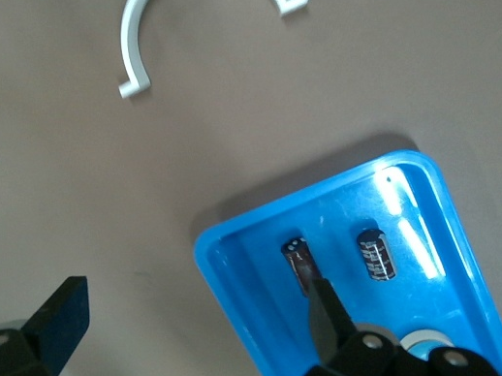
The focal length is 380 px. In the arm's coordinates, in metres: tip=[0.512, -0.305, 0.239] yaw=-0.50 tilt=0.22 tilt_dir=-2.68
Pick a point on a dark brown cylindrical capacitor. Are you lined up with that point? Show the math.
Dark brown cylindrical capacitor: at (372, 241)
Where the gripper would land: (240, 153)
Error right in the picture: about 0.136 m
Error up in the picture: about -0.084 m
Picture right, in the arm's axes = (cos(yaw), sin(yaw)) = (cos(-0.50), sin(-0.50)) = (0.878, -0.479)
Picture up, in the arm's axes = (-sin(yaw), cos(yaw)) = (0.479, 0.878)
Move = error right * picture right + error up * picture up = 0.136 * (0.878, -0.479) + (-0.084) * (0.479, 0.878) = (0.079, -0.139) m
New position = tip + move = (0.512, -0.305) + (0.079, -0.139) = (0.591, -0.444) m
Distance to move = sqrt(0.079^2 + (-0.139)^2) = 0.160 m
Lined up (within 0.02 m)? 0.160 >= 0.02, so no
